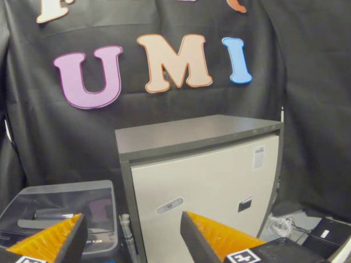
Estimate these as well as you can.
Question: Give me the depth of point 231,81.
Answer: Roughly 80.1 cm from the viewpoint.

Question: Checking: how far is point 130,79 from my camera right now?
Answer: It's about 65.8 cm away.

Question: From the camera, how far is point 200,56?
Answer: Around 73.1 cm.

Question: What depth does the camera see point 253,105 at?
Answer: 85.8 cm or so.

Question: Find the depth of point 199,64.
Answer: Around 73.2 cm.

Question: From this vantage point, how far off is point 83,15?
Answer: 55.8 cm, roughly.

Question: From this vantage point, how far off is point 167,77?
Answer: It's 69.7 cm away.

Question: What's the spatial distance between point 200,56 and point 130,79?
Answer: approx 31.1 cm

